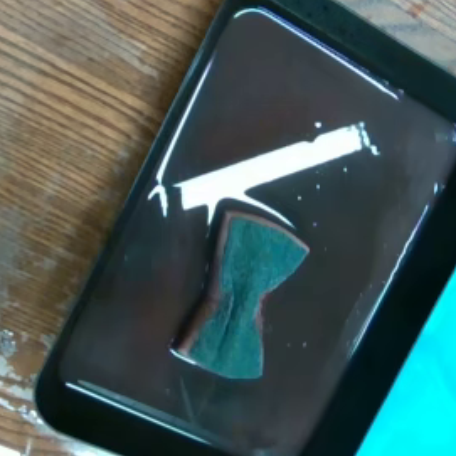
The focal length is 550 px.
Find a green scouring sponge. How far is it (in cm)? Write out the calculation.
Position in the image: (263, 251)
Edge pixels: (213, 370), (272, 223)
Apparent span = sqrt((272 - 213)**2 + (370 - 223)**2) = 158 px
Real span ~ 9.4 cm
Distance = focal length * real span / apparent span = 550 * 9.4 / 158 = 32.7 cm
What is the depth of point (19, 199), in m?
0.312
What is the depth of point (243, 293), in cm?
31.4
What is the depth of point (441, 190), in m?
0.346
